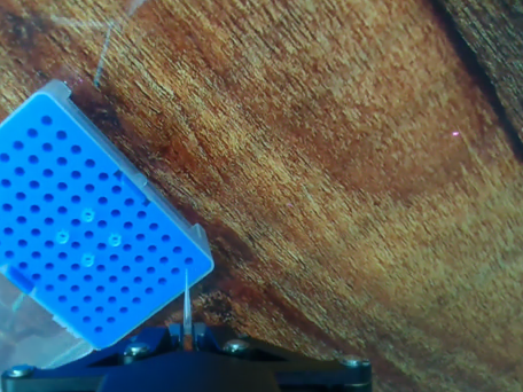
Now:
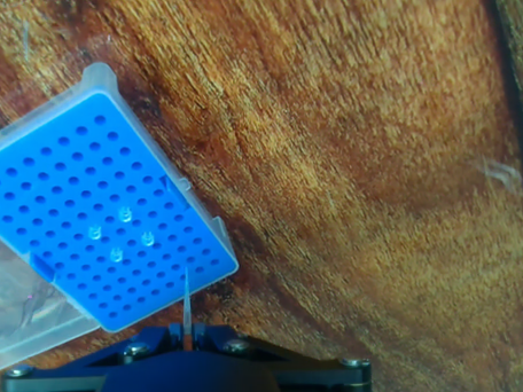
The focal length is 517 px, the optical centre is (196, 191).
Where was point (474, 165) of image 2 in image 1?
[452, 140]
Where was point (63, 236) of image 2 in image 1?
[35, 245]
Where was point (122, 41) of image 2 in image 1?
[71, 58]
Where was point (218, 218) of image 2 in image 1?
[197, 225]
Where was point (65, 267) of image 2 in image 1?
[43, 278]
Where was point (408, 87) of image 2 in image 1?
[355, 66]
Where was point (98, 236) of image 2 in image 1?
[66, 241]
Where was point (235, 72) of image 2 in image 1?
[181, 74]
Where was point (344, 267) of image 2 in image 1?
[344, 270]
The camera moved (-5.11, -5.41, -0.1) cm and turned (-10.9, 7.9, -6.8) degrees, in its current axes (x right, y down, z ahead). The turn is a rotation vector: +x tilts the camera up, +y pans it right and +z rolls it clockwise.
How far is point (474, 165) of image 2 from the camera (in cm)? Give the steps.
Same point in image 1: (452, 140)
Lens distortion: small
With the camera's turn undone = (452, 140) rotated by (10.9, -7.9, 6.8) degrees = (385, 70)
Disparity in y = 70 − 165 = -95 px
Pixels from centre = 70 − 191 = -121 px
Depth = (focal length × move down − pixels from centre × move ahead) ÷ disparity = (517 × (-5.41) − (-121) × (-0.1)) ÷ (-95) = (-2796.97 − 12.1) ÷ (-95) = -2809.07 ÷ (-95) = 29.6 cm
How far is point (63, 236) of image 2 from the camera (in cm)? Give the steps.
Same point in image 1: (35, 245)
Lens distortion: small
With the camera's turn undone = (35, 245) rotated by (10.9, -7.9, 6.8) degrees = (-47, 122)
Disparity in y = 122 − 236 = -114 px
Pixels from centre = 122 − 191 = -69 px
Depth = (focal length × move down − pixels from centre × move ahead) ÷ disparity = (517 × (-5.41) − (-69) × (-0.1)) ÷ (-114) = (-2796.97 − 6.9) ÷ (-114) = -2803.87 ÷ (-114) = 24.6 cm
